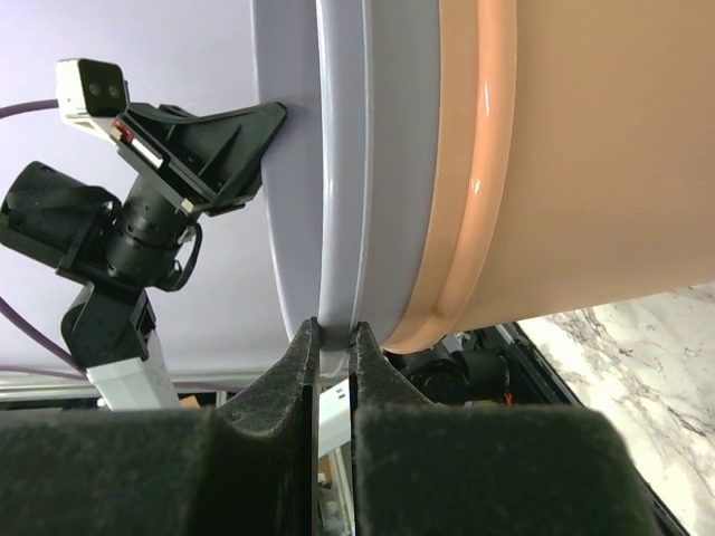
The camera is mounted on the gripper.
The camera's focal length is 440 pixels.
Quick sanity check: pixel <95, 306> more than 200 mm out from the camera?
Yes.
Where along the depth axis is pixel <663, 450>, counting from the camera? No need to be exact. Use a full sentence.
Seen from the camera, pixel <663, 450> lies at a depth of 343 mm.
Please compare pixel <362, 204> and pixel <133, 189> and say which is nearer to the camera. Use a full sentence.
In the depth comparison of pixel <362, 204> and pixel <133, 189>, the closer one is pixel <362, 204>.
